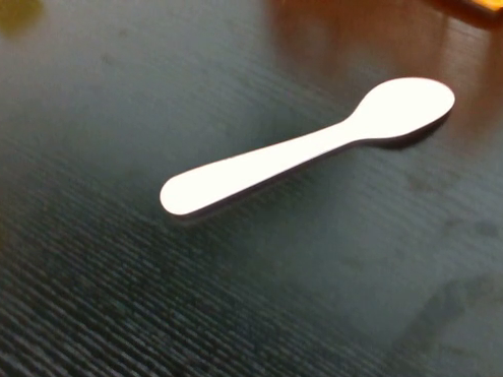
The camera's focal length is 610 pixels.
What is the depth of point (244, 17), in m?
0.367
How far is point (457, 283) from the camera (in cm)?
28.1
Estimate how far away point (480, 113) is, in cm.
32.4
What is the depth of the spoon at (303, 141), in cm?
32.5
